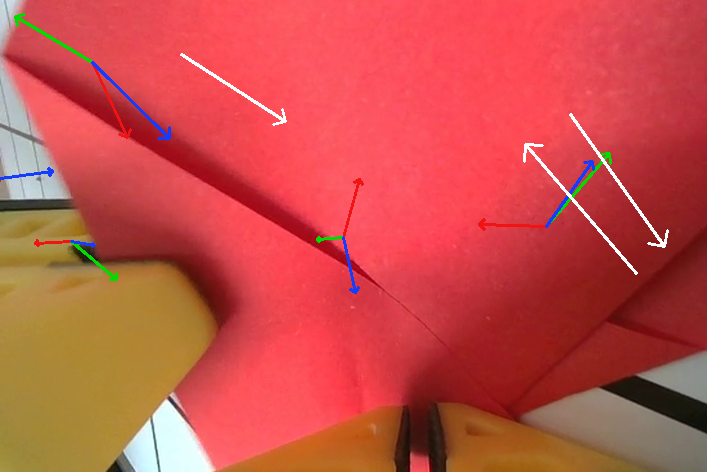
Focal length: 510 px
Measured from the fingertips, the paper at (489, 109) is 58 millimeters away.
